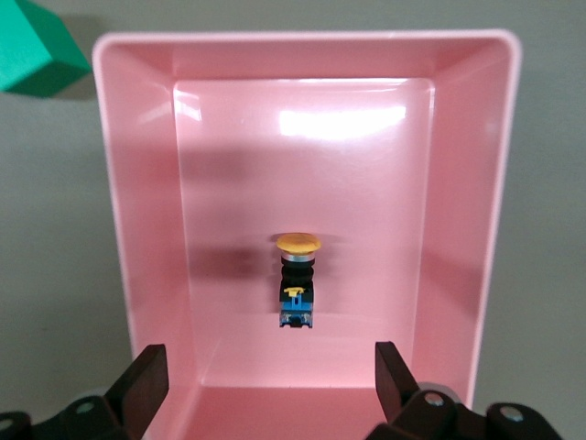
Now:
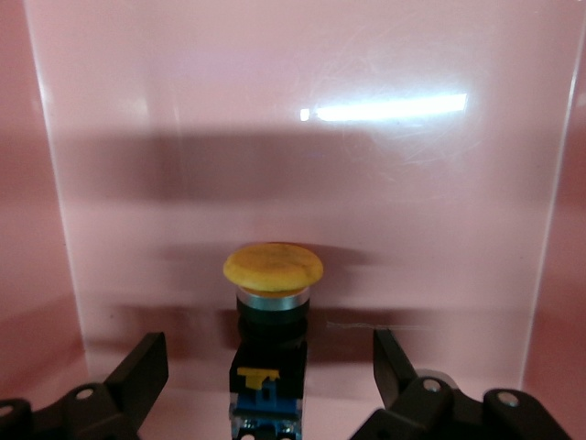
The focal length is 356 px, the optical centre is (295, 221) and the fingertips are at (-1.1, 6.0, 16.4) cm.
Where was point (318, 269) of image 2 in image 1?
[319, 243]
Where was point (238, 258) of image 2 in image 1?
[282, 236]
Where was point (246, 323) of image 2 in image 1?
[286, 267]
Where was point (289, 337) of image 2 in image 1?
[308, 273]
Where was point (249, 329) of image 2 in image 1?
[287, 270]
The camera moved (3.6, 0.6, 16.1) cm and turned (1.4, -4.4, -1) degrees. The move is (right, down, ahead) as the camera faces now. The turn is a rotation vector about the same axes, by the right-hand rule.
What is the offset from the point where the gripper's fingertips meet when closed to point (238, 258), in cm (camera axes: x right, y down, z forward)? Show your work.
Same point in image 1: (282, 236)
Lens distortion: small
With the camera's turn undone = (282, 236) rotated by (-1.4, 4.4, 1) degrees = (309, 245)
Shift in x = 309 - 238 = 71 px
Pixels from centre = 309 - 295 = 14 px
Depth = (focal length * move right - pixels from centre * move ahead) / shift = (356 * 3.6 - 14 * 16.1) / 71 = (1281.6 - 225.4) / 71 = 1056.2 / 71 = 14.9 cm
Right of the camera = (x - centre x) * depth / focal length = (238 - 295) * 14.9 / 356 = -2.4 cm
Down from the camera = (y - centre y) * depth / focal length = (258 - 221) * 14.9 / 356 = 1.5 cm
From the fingertips = (right, down, depth) - fingertips = (-2.4, 1.5, 14.9) - (-1.1, 6.0, 16.4) = (-1.3, -4.5, -1.5) cm
Between the fingers? no
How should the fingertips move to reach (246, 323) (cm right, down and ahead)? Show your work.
Same point in image 1: (286, 267)
Lens distortion: small
With the camera's turn undone = (286, 267) rotated by (-1.4, 4.4, 1) degrees = (312, 276)
Shift in x = 312 - 246 = 66 px
Pixels from centre = 312 - 295 = 17 px
Depth = (focal length * move right - pixels from centre * move ahead) / shift = (356 * 3.6 - 17 * 16.1) / 66 = (1281.6 - 273.7) / 66 = 1007.9 / 66 = 15.3 cm
Right of the camera = (x - centre x) * depth / focal length = (246 - 295) * 15.3 / 356 = -2.1 cm
Down from the camera = (y - centre y) * depth / focal length = (323 - 221) * 15.3 / 356 = 4.4 cm
From the fingertips = (right, down, depth) - fingertips = (-2.1, 4.4, 15.3) - (-1.1, 6.0, 16.4) = (-1.0, -1.6, -1.1) cm
Between the fingers? maybe
